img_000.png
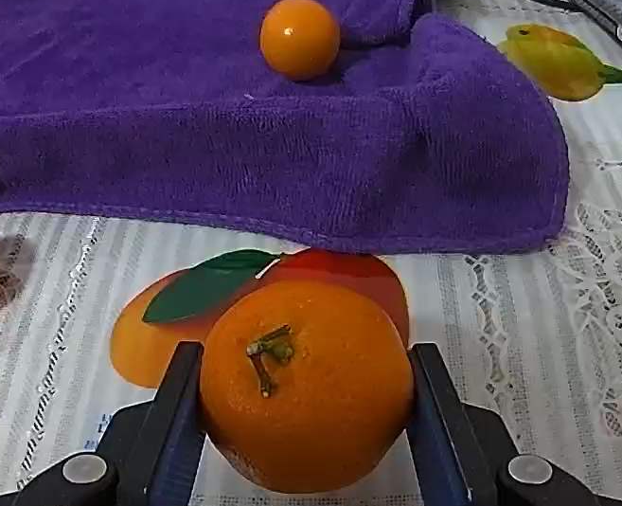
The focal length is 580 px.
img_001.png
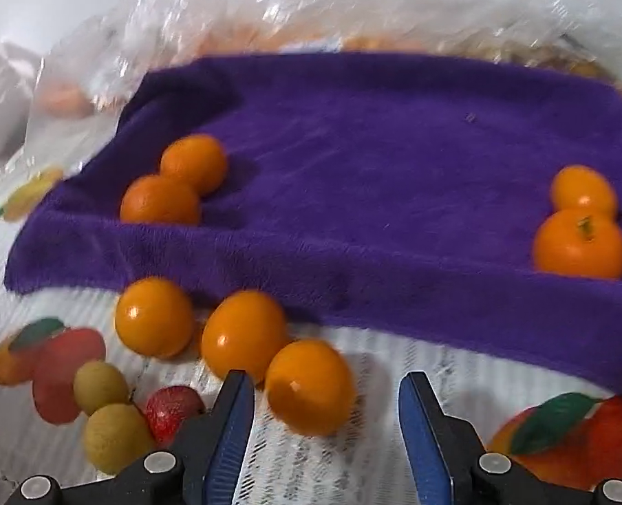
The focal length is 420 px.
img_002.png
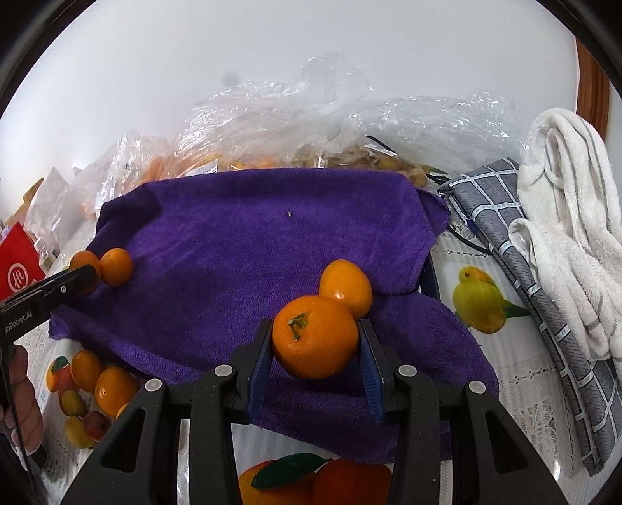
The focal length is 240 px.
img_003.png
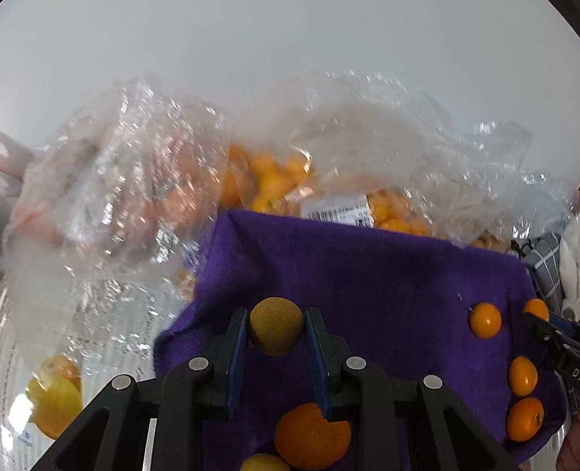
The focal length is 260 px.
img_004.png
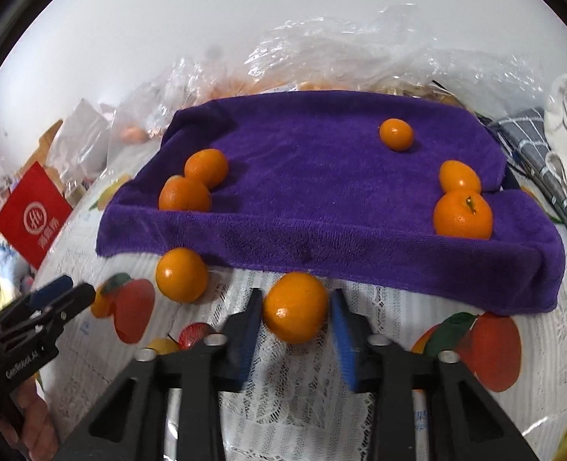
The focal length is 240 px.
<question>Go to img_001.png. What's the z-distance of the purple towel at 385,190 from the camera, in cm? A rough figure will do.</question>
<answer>22 cm from the camera.</answer>
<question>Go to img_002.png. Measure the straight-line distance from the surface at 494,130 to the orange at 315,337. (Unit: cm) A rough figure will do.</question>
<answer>Around 26 cm.</answer>
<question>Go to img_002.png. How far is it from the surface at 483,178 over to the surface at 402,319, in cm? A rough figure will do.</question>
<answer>About 18 cm, straight-line.</answer>
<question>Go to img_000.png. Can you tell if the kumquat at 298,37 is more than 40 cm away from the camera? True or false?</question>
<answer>False.</answer>
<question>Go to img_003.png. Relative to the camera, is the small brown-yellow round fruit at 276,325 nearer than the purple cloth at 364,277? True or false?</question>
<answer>True.</answer>
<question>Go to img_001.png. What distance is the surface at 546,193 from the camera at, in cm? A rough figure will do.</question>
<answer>Roughly 20 cm.</answer>
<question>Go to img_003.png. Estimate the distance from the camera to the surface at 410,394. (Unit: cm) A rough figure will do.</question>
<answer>Its depth is about 6 cm.</answer>
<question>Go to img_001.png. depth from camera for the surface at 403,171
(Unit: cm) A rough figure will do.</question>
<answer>Roughly 23 cm.</answer>
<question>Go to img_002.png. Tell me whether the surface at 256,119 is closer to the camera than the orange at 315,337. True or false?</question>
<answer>False.</answer>
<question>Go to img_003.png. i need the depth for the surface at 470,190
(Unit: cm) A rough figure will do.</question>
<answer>Roughly 21 cm from the viewpoint.</answer>
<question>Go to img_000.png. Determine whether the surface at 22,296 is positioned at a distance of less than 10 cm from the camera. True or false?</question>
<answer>False.</answer>
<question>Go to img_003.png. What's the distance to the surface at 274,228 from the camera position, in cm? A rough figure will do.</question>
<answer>Maybe 17 cm.</answer>
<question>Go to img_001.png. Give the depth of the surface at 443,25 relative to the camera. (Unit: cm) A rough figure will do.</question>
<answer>Looks like 29 cm.</answer>
